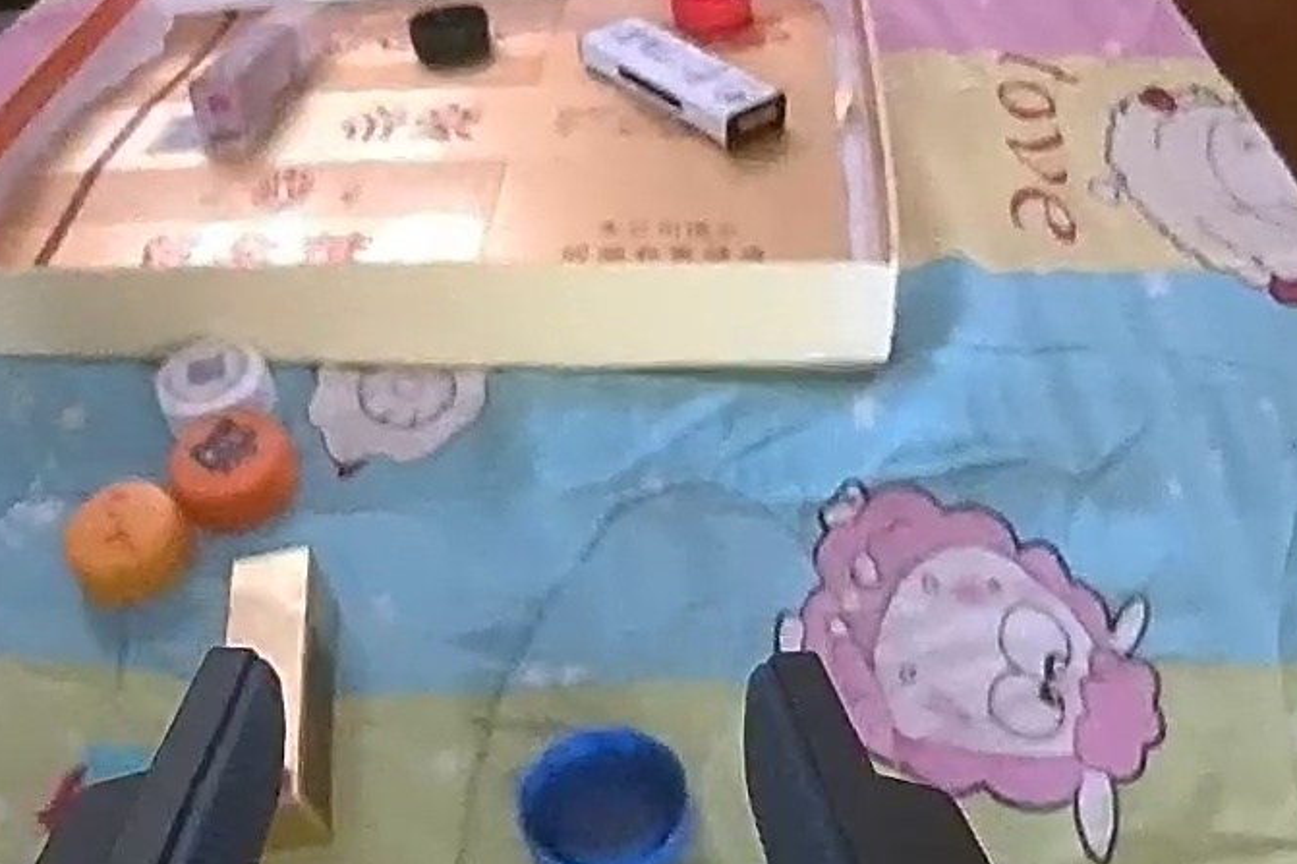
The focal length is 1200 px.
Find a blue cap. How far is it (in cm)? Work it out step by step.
Position in the image: (605, 816)
Opposite edges: (517, 824), (694, 806)
Span in the image = √((694 - 517)² + (824 - 806)²) = 178 px
Actual span ≈ 3.1 cm
Depth = focal length · actual span / span in the image = 1200 · 3.1 / 178 = 20.9 cm
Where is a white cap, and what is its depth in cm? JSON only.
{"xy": [213, 381], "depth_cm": 29.8}
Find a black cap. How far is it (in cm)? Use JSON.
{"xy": [451, 37], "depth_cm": 42.5}
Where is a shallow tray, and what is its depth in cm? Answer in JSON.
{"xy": [393, 314], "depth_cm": 29.8}
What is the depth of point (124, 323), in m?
0.317
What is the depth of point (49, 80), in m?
0.425
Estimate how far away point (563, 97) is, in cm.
39.5
